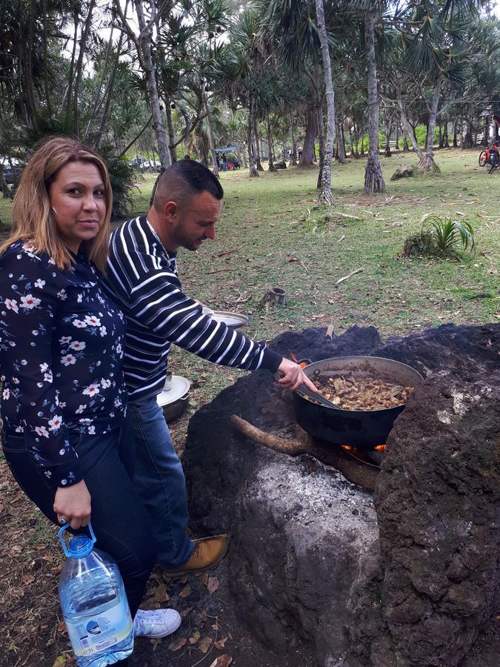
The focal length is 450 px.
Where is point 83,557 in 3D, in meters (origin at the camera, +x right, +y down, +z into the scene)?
(-0.60, 0.81, 1.60)

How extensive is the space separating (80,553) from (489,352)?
8.47 feet

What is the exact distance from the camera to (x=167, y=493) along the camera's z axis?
2.25 m

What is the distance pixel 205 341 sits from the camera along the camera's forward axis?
73.5 inches

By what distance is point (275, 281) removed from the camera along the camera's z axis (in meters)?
7.06

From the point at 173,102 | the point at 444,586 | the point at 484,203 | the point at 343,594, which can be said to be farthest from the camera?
the point at 173,102

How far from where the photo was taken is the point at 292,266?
7738 mm

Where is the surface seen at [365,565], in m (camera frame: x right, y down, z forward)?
(0.48, 0.97, 1.86)

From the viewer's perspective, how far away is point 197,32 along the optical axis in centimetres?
1609

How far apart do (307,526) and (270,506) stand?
26 centimetres

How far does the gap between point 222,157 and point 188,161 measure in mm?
50982

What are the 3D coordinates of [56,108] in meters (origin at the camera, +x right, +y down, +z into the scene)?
(-6.44, -7.49, 14.88)

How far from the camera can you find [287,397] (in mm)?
2982

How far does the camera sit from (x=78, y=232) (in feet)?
5.16

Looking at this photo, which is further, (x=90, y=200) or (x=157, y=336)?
(x=157, y=336)

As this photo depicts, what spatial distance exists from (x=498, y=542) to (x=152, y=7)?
1334cm

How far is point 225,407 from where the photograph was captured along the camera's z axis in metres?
3.13

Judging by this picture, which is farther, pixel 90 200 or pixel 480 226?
pixel 480 226

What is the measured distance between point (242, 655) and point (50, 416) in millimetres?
1556

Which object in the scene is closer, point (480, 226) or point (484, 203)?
point (480, 226)

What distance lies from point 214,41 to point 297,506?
19.9m

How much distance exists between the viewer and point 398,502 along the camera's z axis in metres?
1.63

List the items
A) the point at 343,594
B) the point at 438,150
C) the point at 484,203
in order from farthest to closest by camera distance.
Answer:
1. the point at 438,150
2. the point at 484,203
3. the point at 343,594
